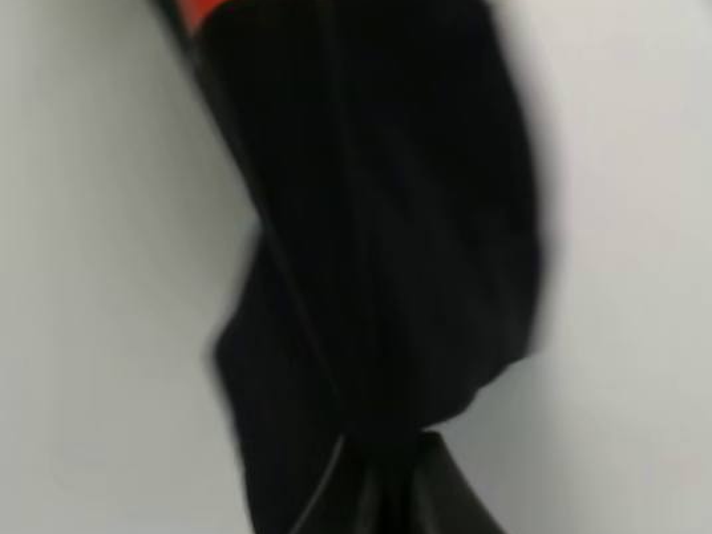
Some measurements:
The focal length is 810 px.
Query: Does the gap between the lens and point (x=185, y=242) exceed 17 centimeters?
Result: yes
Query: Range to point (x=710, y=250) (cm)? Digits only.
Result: 37.8
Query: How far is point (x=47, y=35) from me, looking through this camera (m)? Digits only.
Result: 0.309
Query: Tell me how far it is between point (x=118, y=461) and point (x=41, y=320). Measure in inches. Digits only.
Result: 2.6
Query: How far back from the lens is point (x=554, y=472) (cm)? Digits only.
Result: 37.5
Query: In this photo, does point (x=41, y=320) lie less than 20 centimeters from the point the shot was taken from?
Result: no
